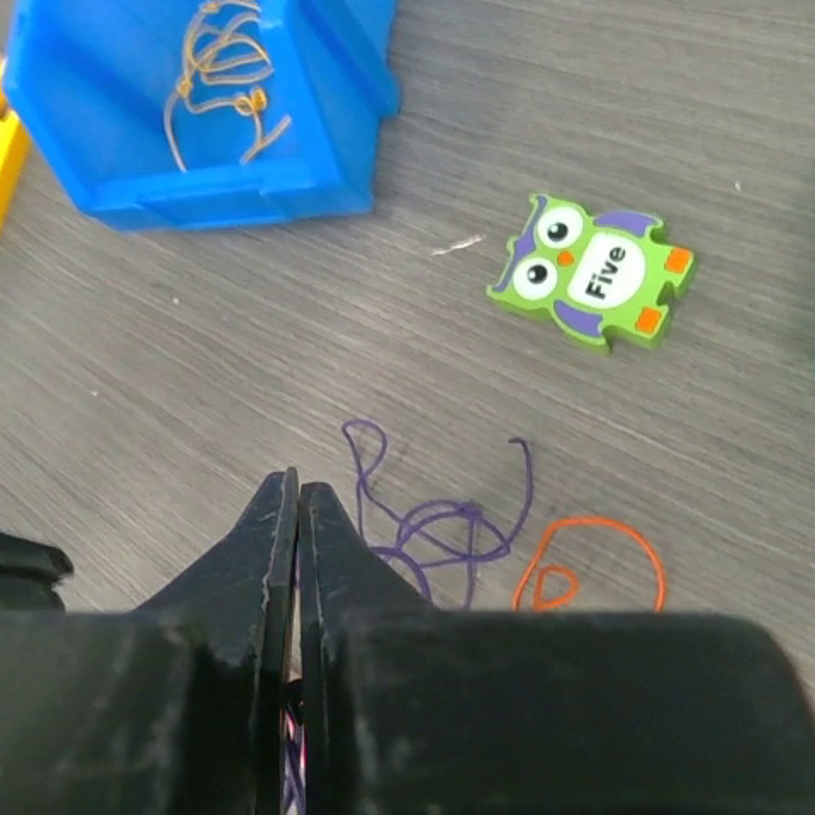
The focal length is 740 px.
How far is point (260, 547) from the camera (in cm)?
10.3
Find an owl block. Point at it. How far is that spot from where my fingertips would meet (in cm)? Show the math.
Where the fingertips would meet: at (296, 493), depth: about 14.9 cm
Owl block: at (595, 275), depth: about 28.8 cm
Forward = object depth - fingertip depth = 28.8 - 14.9 = 13.9 cm
Right of the fingertips: about 11.4 cm
Down from the fingertips: about -6.9 cm
Total distance = sqrt(forward^2 + right^2 + down^2) = sqrt(13.9^2 + 11.4^2 + (-6.9)^2) = 19.3 cm
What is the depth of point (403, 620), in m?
0.035
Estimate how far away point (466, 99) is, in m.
0.347
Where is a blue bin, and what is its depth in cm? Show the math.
Position in the image: (94, 50)
Edges: (21, 115), (386, 115)
Apparent size = 386 - 21 = 365 px
Physical size: about 17.3 cm
Depth = focal length * physical size / apparent size = 740 * 17.3 / 365 = 35.1 cm
